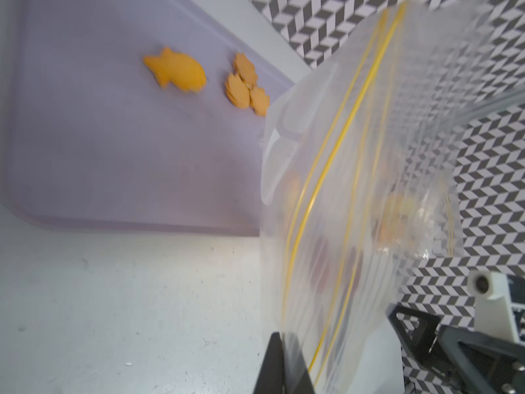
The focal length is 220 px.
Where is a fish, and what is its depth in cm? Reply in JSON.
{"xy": [177, 72], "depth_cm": 25.4}
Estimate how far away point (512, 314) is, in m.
0.245
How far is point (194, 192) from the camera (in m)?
0.259
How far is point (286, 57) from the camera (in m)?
0.457
